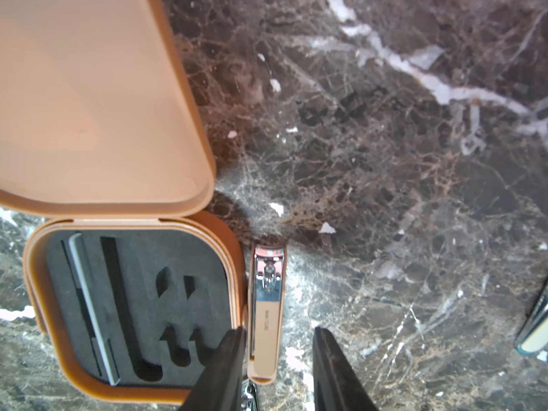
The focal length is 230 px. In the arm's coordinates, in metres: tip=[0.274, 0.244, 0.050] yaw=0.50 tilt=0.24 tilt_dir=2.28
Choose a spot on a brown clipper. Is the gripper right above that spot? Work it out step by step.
Brown clipper: at (267, 318)
Going straight down, the gripper lands at: (280, 300)
Error right in the picture ≈ -0.007 m
Error up in the picture ≈ -0.011 m
Picture right, in the arm's axes = (cos(yaw), sin(yaw)) = (cos(0.50), sin(0.50)) = (0.878, 0.479)
Picture up, in the arm's axes = (-sin(yaw), cos(yaw)) = (-0.479, 0.878)
Move = error right * picture right + error up * picture up = -0.007 * (0.878, 0.479) + (-0.011) * (-0.479, 0.878) = (-0.001, -0.013) m
Target = tip + move = (0.274, 0.244) + (-0.001, -0.013) = (0.273, 0.231) m
Length of the move = sqrt((-0.001)^2 + (-0.013)^2) = 0.013 m
Lined up (within 0.02 m)? 0.013 < 0.02, so yes
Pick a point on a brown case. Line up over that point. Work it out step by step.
Brown case: at (133, 305)
Going straight down, the gripper lands at: (280, 300)
Error right in the picture ≈ -0.081 m
Error up in the picture ≈ -0.007 m
Picture right, in the arm's axes = (cos(yaw), sin(yaw)) = (cos(0.50), sin(0.50)) = (0.878, 0.479)
Picture up, in the arm's axes = (-sin(yaw), cos(yaw)) = (-0.479, 0.878)
Move = error right * picture right + error up * picture up = -0.081 * (0.878, 0.479) + (-0.007) * (-0.479, 0.878) = (-0.068, -0.045) m
Target = tip + move = (0.274, 0.244) + (-0.068, -0.045) = (0.206, 0.199) m
Length of the move = sqrt((-0.068)^2 + (-0.045)^2) = 0.082 m
Lined up before moving (within 0.02 m)? 0.082 >= 0.02, so no
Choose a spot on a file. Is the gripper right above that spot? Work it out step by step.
File: at (94, 308)
Going straight down, the gripper lands at: (280, 300)
Error right in the picture ≈ -0.102 m
Error up in the picture ≈ -0.007 m
Picture right, in the arm's axes = (cos(yaw), sin(yaw)) = (cos(0.50), sin(0.50)) = (0.878, 0.479)
Picture up, in the arm's axes = (-sin(yaw), cos(yaw)) = (-0.479, 0.878)
Move = error right * picture right + error up * picture up = -0.102 * (0.878, 0.479) + (-0.007) * (-0.479, 0.878) = (-0.086, -0.055) m
Target = tip + move = (0.274, 0.244) + (-0.086, -0.055) = (0.188, 0.189) m
Length of the move = sqrt((-0.086)^2 + (-0.055)^2) = 0.102 m
Lined up (within 0.02 m)? 0.102 >= 0.02, so no
